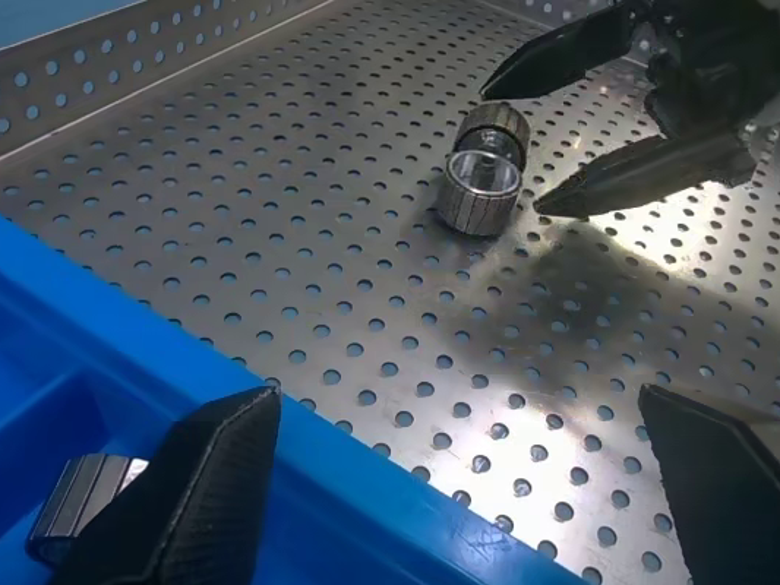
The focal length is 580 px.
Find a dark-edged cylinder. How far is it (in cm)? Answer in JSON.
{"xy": [85, 496], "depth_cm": 12.3}
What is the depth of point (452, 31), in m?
0.394
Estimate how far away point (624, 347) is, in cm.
23.2
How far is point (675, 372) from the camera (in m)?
0.228
